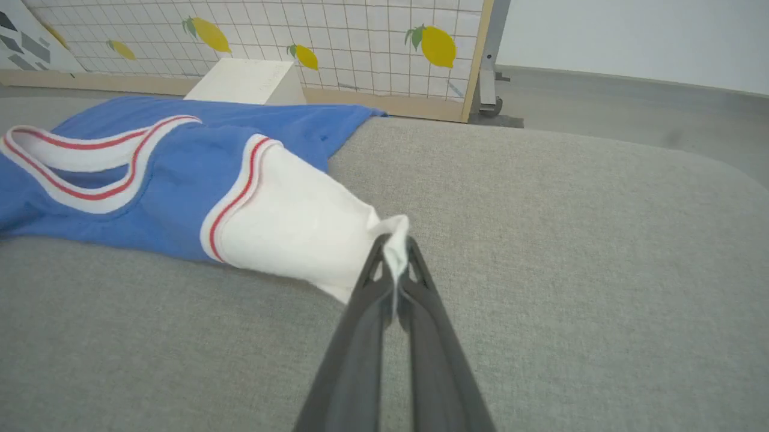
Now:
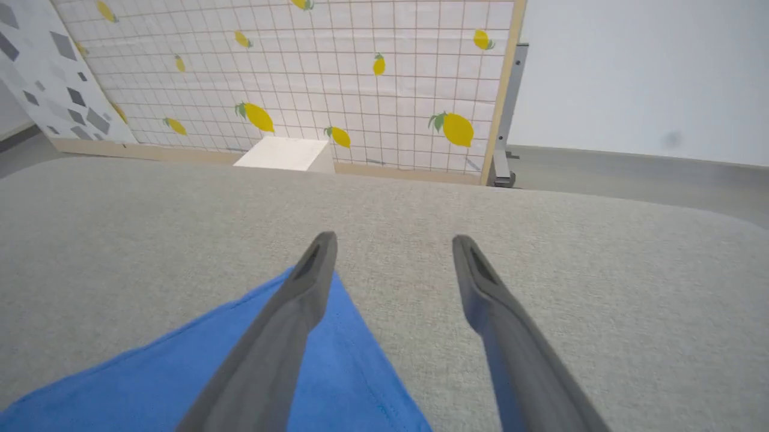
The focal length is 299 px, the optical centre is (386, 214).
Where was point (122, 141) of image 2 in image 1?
[69, 70]
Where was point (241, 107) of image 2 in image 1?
[190, 23]
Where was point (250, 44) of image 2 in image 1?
out of view
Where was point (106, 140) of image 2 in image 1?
[51, 70]
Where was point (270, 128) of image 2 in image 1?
[226, 48]
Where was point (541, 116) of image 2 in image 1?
[535, 30]
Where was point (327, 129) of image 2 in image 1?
[290, 48]
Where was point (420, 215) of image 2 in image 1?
[363, 162]
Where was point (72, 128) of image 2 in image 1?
[10, 57]
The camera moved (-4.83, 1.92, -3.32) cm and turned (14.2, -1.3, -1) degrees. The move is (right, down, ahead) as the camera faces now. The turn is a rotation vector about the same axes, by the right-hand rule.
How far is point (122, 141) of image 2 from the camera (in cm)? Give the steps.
Match in image 1: (69, 70)
Lens distortion: too large to triangulate
Depth ≈ 110.0 cm
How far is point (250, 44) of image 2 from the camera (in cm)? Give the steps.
Match in image 1: out of view, so can't triangulate
Depth ≈ 75.0 cm
